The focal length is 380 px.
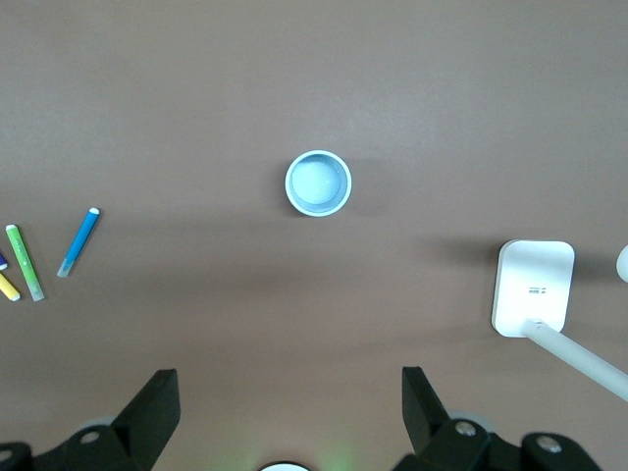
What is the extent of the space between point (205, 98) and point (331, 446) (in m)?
0.651

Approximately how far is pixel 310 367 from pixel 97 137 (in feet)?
1.711

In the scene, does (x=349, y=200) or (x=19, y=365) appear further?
(x=19, y=365)

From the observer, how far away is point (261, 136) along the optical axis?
0.600 meters

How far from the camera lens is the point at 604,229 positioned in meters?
0.626

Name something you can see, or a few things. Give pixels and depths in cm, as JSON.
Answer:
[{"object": "blue cup", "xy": [320, 182], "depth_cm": 60.5}]

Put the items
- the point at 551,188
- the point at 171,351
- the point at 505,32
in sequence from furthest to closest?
the point at 171,351, the point at 551,188, the point at 505,32

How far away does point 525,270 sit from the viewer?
24.50 inches

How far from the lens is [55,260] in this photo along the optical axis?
0.638 metres

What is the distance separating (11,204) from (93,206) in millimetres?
137

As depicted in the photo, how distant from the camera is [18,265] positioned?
63.8 cm

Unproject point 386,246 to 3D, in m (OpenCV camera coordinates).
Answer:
(0.116, 0.016, 0.633)

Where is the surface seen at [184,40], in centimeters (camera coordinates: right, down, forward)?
(-20.0, -29.9, 57.3)

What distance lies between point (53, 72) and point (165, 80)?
0.173 meters

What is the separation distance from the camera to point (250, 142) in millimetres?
602

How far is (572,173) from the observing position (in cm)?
60.9

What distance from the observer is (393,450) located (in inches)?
27.82

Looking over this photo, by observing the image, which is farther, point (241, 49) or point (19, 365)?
point (19, 365)
